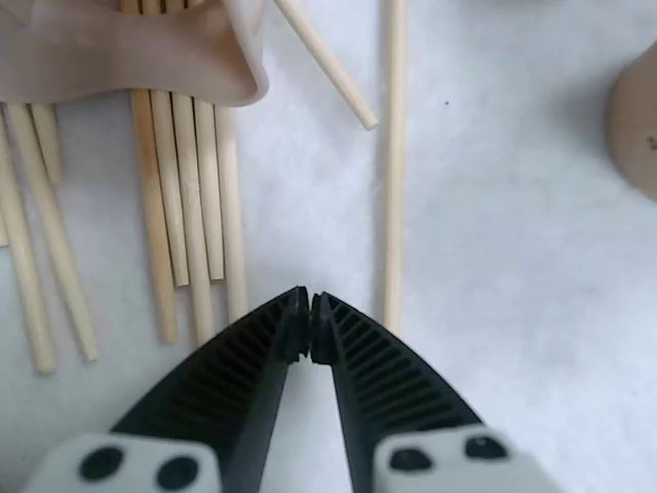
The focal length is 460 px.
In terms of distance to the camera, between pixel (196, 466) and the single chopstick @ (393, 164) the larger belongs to the single chopstick @ (393, 164).
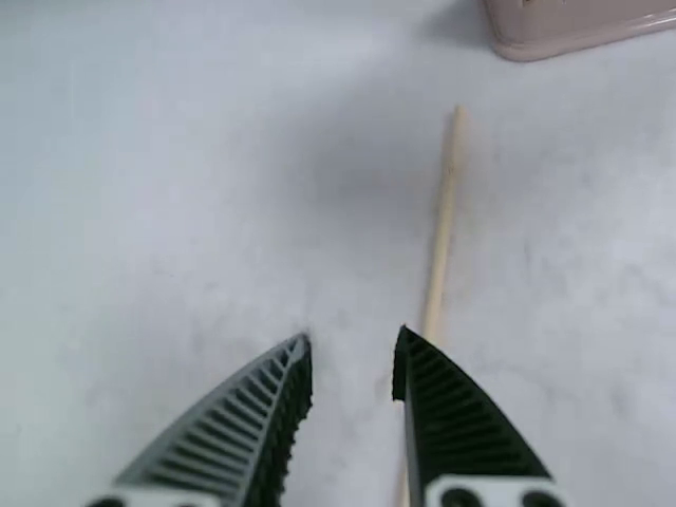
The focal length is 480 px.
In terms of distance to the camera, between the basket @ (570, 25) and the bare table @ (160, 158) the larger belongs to the bare table.
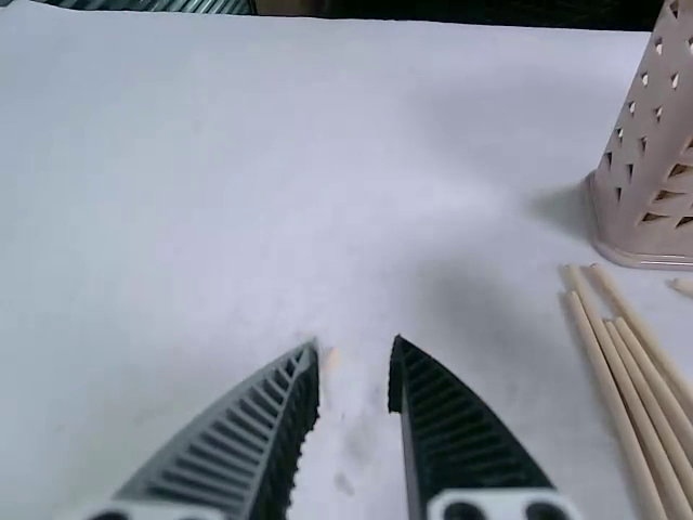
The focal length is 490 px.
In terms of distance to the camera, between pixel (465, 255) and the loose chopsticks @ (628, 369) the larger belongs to pixel (465, 255).
